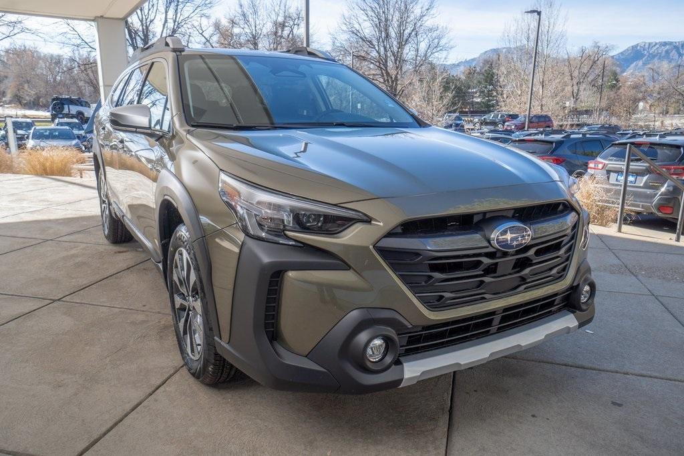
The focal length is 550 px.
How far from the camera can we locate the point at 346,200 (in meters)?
2.21

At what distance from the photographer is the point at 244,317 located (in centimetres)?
226

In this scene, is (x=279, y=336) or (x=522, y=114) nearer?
(x=279, y=336)

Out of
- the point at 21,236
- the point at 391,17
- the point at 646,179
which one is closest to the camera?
the point at 21,236

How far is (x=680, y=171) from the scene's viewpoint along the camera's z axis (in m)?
8.68

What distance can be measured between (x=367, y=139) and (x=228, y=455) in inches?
67.1

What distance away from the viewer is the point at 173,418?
8.84 ft

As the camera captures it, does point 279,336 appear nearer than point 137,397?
Yes

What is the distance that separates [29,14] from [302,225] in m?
14.6

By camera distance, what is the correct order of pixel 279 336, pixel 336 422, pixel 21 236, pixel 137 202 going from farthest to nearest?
pixel 21 236, pixel 137 202, pixel 336 422, pixel 279 336

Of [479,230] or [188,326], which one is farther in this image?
[188,326]

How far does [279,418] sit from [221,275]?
828mm

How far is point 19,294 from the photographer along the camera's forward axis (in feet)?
14.4

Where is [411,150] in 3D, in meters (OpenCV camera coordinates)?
(0.36, -0.40, 2.81)

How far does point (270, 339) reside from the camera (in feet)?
7.37

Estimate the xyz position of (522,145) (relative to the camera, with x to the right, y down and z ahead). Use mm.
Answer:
(4553, -2095, 13906)

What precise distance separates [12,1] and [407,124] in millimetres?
12204

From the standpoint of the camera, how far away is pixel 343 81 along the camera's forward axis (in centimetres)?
402

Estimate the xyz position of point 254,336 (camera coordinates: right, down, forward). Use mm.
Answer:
(-357, 440, 2234)

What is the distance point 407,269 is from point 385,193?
1.06ft

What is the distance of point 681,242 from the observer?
725 cm

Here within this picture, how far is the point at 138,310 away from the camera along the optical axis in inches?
161

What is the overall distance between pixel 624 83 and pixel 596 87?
1888cm
